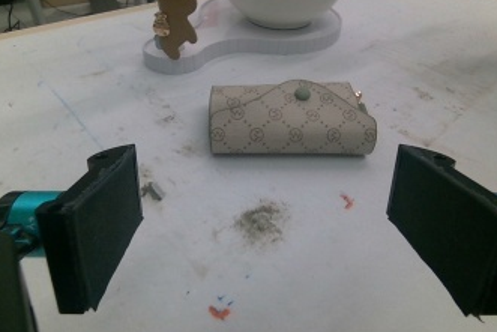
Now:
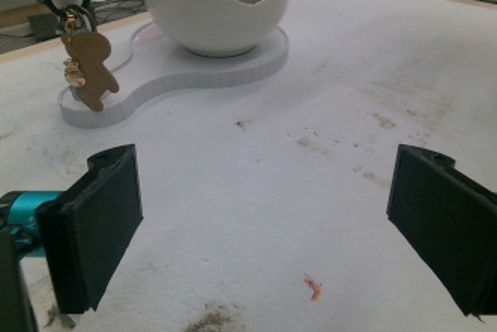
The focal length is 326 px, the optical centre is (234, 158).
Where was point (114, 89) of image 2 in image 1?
[193, 40]
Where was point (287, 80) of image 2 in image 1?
[337, 54]
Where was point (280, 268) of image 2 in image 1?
[320, 184]
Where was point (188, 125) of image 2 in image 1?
[248, 80]
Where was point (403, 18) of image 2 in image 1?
[455, 13]
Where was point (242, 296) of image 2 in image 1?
[289, 197]
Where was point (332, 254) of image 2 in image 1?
[364, 180]
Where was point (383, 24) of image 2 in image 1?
[435, 17]
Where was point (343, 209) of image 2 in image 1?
[377, 152]
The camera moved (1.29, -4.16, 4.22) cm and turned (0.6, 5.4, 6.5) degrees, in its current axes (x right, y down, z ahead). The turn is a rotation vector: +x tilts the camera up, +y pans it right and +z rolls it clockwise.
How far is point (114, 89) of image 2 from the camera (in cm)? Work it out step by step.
In image 1: (193, 40)
Lens distortion: small
With the camera's turn undone = (193, 40) rotated by (-0.6, -5.4, -6.5) degrees = (148, 49)
Parallax in y = 49 - 89 = -40 px
Pixels from centre = 49 - 158 = -109 px
Depth = (focal length * move down - pixels from centre * move ahead) / parallax = (326 * (-4.16) - (-109) * 4.22) / (-40) = (-1356.16 - (-459.98)) / (-40) = -896.18 / (-40) = 22.4 cm
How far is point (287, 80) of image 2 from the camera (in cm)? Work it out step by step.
In image 1: (337, 54)
Lens distortion: small
With the camera's turn undone = (337, 54) rotated by (-0.6, -5.4, -6.5) degrees = (292, 51)
Parallax in y = 51 - 80 = -29 px
Pixels from centre = 51 - 158 = -107 px
Depth = (focal length * move down - pixels from centre * move ahead) / parallax = (326 * (-4.16) - (-107) * 4.22) / (-29) = (-1356.16 - (-451.54)) / (-29) = -904.62 / (-29) = 31.2 cm
